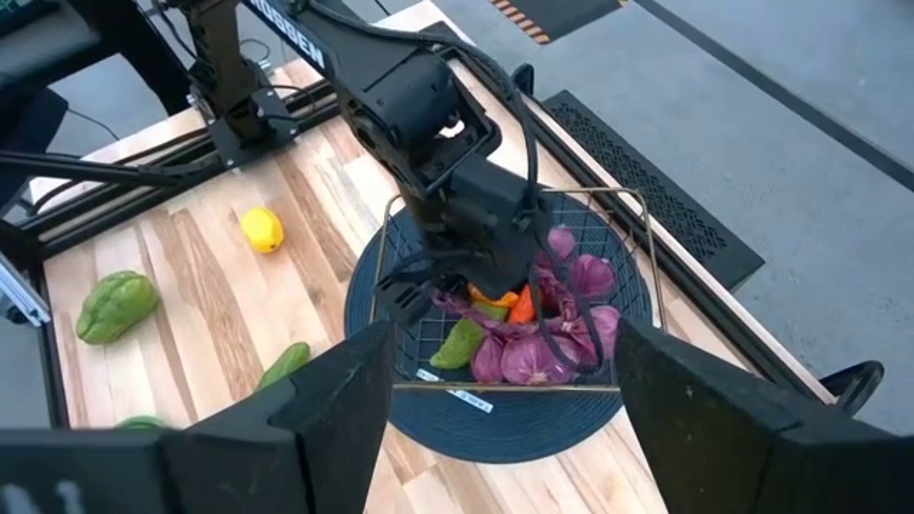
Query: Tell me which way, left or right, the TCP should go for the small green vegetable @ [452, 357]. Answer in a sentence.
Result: Relative to my fingers, the small green vegetable @ [452, 357] is on my left.
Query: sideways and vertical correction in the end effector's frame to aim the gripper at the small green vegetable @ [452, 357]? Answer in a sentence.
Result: In gripper coordinates, pointing the fingers straight at the small green vegetable @ [452, 357] calls for a shift of 0.9 in left and 9.2 in down.
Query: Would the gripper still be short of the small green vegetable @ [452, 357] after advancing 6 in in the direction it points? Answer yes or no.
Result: Yes.
